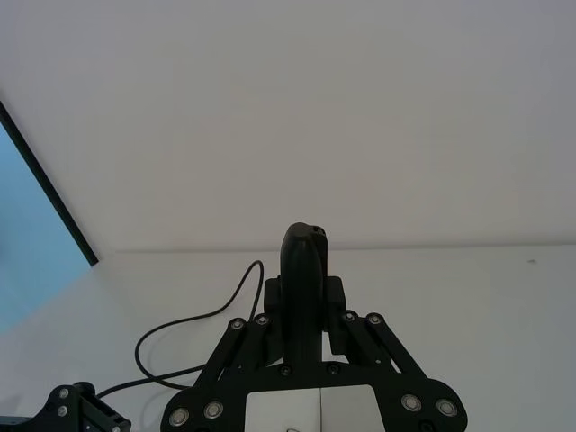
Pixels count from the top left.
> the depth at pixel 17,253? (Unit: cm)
101.2 centimetres.
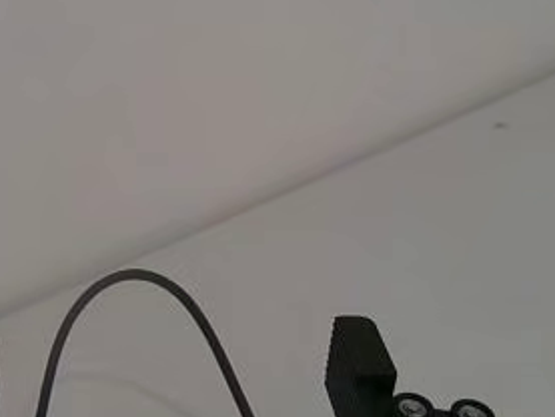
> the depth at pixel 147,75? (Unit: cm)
51.8 centimetres.
